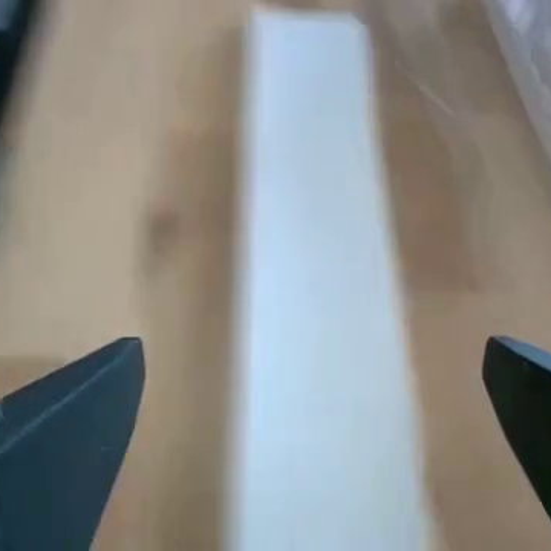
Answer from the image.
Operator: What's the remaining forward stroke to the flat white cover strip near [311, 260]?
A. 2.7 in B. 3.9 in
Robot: A.
